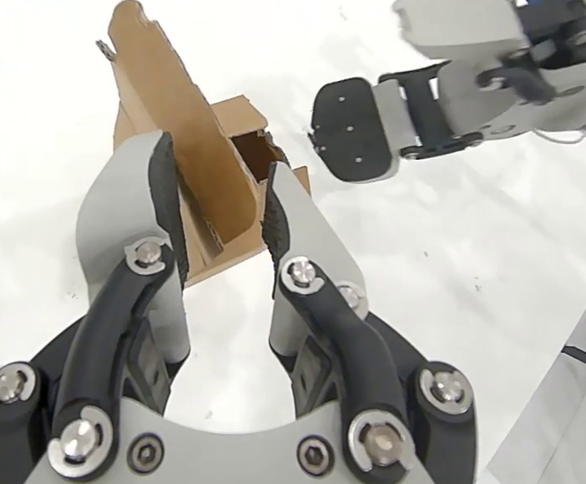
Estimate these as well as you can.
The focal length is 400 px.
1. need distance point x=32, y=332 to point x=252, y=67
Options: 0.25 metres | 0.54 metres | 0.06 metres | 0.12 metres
0.25 metres
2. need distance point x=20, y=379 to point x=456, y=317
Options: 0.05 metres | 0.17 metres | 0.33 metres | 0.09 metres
0.33 metres
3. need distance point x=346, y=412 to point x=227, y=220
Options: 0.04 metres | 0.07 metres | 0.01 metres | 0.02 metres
0.07 metres
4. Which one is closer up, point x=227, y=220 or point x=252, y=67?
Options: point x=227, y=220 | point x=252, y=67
point x=227, y=220
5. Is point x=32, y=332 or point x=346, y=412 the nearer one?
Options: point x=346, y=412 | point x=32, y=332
point x=346, y=412
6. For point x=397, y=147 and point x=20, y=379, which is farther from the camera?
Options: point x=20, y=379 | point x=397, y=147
point x=397, y=147
